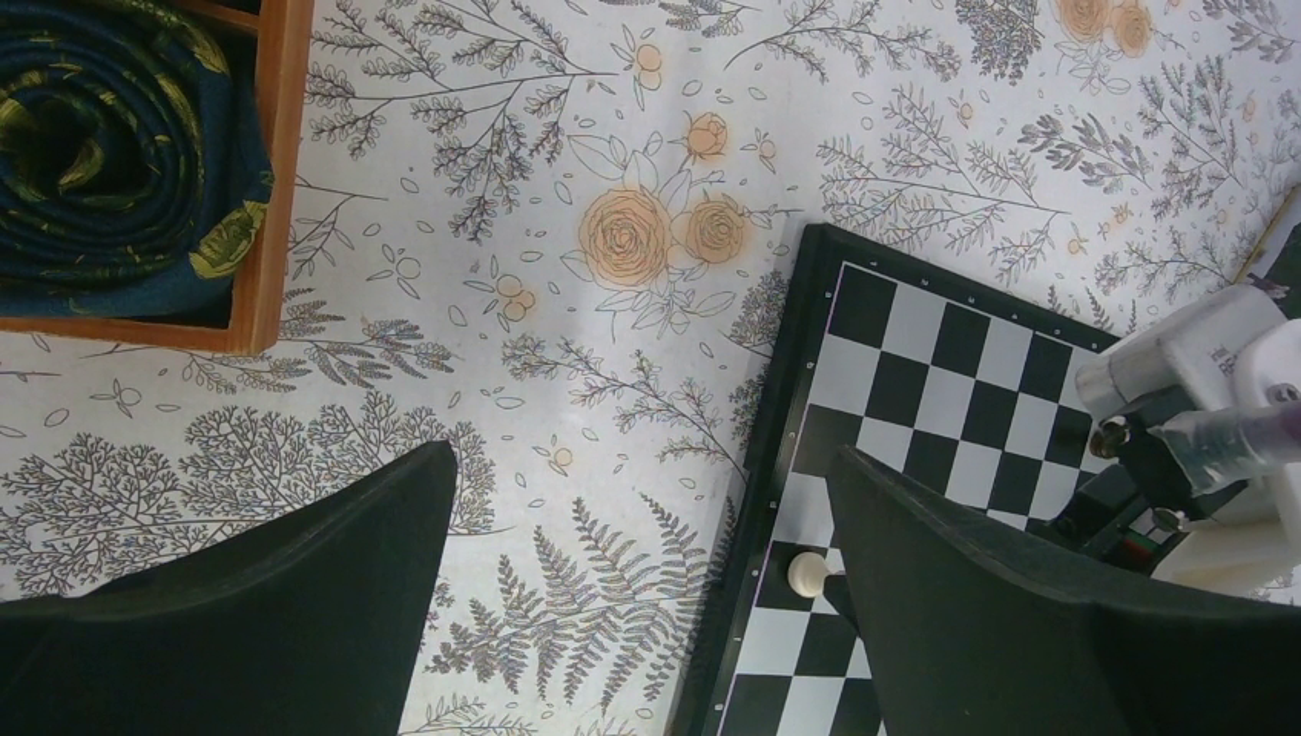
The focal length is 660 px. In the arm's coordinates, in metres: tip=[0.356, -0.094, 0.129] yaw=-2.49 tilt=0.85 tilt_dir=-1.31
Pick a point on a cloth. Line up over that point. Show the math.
Cloth: pixel (132, 152)
Where the gripper would land: (527, 392)
Offset right in the image ~ -0.114 m
Offset up in the image ~ 0.076 m
Image right, in the arm's axes = (cos(yaw), sin(yaw)) = (cos(-2.49), sin(-2.49)) = (-0.795, -0.606)
Image up, in the arm's axes = (-sin(yaw), cos(yaw)) = (0.606, -0.795)
Move = offset right * image right + offset up * image up = -0.114 * (-0.795, -0.606) + 0.076 * (0.606, -0.795) = (0.137, 0.009) m
Goal = tip + move = (0.356, -0.094) + (0.137, 0.009) = (0.493, -0.085) m
Distance to move = sqrt(0.137**2 + 0.009**2) = 0.137 m
Lined up already (within 0.02 m)? 0.137 >= 0.02, so no
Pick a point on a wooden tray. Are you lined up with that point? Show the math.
Wooden tray: pixel (260, 292)
Where the gripper would land: (527, 392)
Offset right in the image ~ -0.084 m
Offset up in the image ~ 0.038 m
Image right, in the arm's axes = (cos(yaw), sin(yaw)) = (cos(-2.49), sin(-2.49)) = (-0.795, -0.606)
Image up, in the arm's axes = (-sin(yaw), cos(yaw)) = (0.606, -0.795)
Move = offset right * image right + offset up * image up = -0.084 * (-0.795, -0.606) + 0.038 * (0.606, -0.795) = (0.090, 0.021) m
Goal = tip + move = (0.356, -0.094) + (0.090, 0.021) = (0.446, -0.073) m
Distance to move = sqrt(0.090**2 + 0.021**2) = 0.092 m
Lined up (within 0.02 m)? 0.092 >= 0.02, so no
